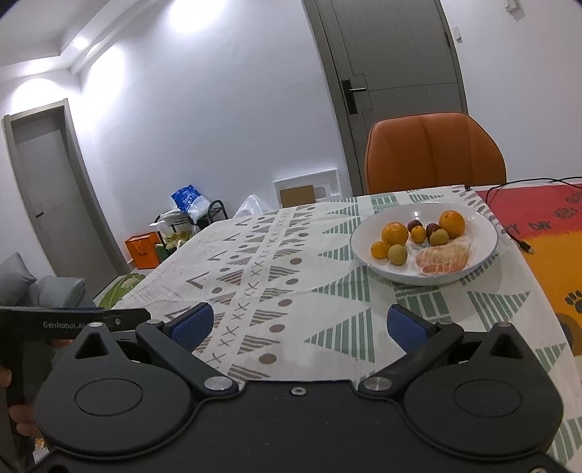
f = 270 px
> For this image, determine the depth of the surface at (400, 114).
1.514m, roughly.
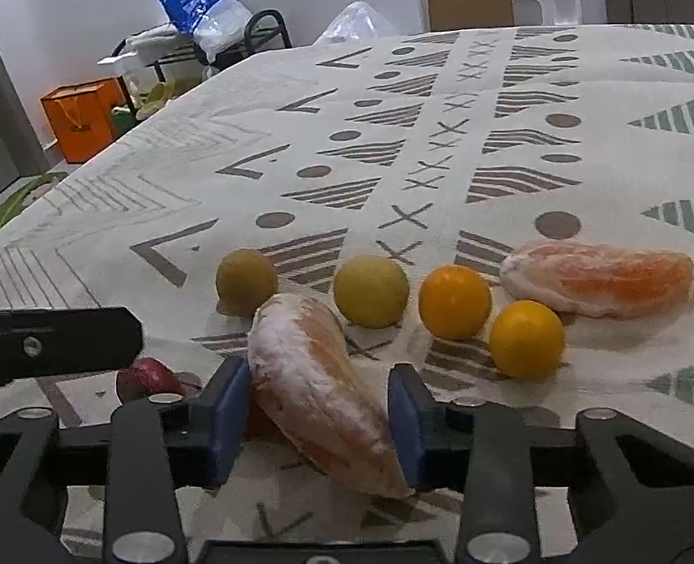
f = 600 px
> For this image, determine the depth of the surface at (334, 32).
1.572m, roughly.
